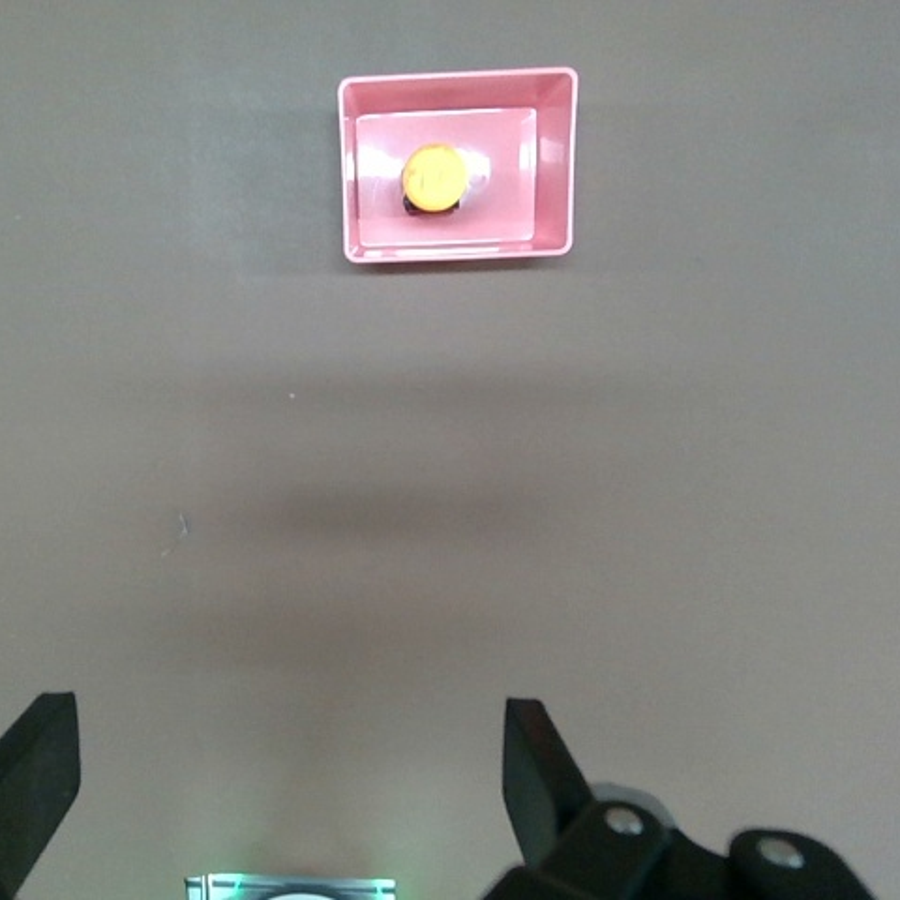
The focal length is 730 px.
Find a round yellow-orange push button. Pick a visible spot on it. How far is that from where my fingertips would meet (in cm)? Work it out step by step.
Where the fingertips would meet: pixel (298, 717), depth ≈ 16.4 cm
Round yellow-orange push button: pixel (435, 177), depth ≈ 43.4 cm
Ahead = object depth - fingertip depth = 43.4 - 16.4 = 27.0 cm
Right of the fingertips ≈ 6.5 cm
Down from the fingertips ≈ -22.5 cm
Straight-line distance = √(ahead² + right² + down²) = √(27.0² + 6.5² + (-22.5)²) = 35.7 cm
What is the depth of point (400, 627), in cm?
60.4
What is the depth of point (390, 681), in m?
0.618
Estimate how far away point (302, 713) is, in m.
0.628
